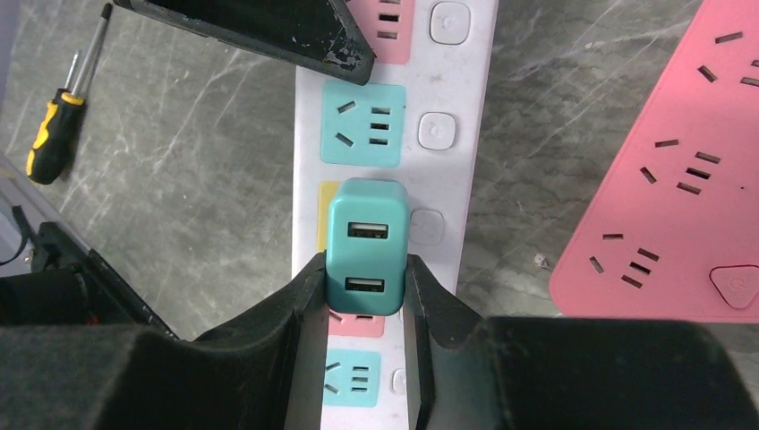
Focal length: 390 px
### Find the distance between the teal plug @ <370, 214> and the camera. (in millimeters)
127 mm from the camera.

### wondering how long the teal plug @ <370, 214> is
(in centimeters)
It's 4.8 cm long.

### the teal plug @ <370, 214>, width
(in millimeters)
27 mm, roughly.

